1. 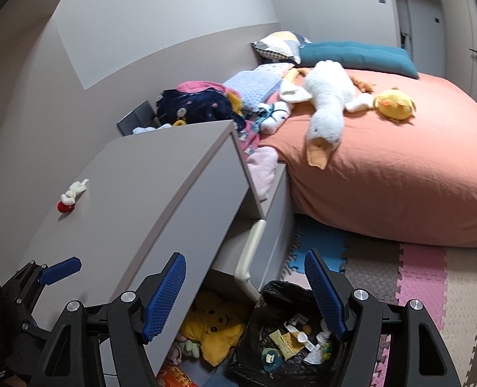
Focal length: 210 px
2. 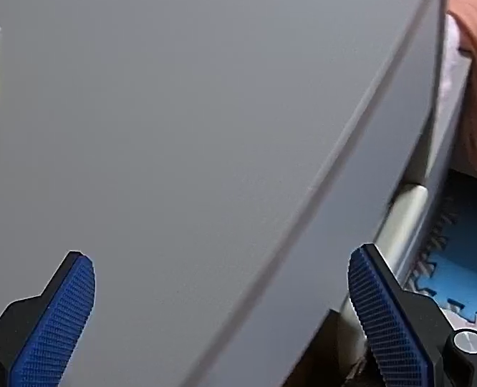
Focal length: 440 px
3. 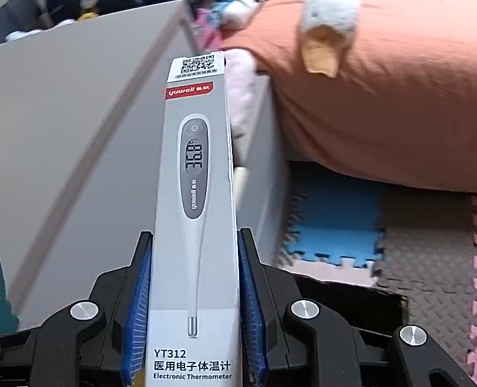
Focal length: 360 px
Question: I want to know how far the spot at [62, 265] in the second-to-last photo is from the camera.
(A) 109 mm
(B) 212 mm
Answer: A

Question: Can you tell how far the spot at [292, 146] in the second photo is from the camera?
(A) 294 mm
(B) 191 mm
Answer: B

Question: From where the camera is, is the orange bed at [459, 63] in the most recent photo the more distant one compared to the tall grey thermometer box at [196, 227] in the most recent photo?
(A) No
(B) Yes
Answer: B

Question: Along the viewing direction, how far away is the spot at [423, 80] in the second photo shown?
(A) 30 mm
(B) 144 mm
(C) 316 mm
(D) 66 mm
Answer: C

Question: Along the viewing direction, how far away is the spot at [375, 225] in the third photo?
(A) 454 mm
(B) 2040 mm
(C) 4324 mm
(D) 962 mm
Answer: D

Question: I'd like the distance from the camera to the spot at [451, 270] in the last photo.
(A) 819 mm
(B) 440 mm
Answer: A

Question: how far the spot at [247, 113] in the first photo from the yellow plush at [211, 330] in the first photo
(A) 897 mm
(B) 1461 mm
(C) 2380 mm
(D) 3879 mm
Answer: A

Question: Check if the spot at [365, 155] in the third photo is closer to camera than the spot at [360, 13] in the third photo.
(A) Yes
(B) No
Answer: B

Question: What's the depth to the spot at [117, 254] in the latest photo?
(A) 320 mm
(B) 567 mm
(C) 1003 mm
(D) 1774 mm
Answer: A

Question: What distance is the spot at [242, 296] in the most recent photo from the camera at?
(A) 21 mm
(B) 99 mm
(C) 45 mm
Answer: B

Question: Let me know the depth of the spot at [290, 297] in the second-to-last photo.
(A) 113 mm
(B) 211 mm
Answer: B

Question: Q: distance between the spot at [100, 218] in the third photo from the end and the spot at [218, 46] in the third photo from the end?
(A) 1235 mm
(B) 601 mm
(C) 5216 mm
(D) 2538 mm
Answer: A

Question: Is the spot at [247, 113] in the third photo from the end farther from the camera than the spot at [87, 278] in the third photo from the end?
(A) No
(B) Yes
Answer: B

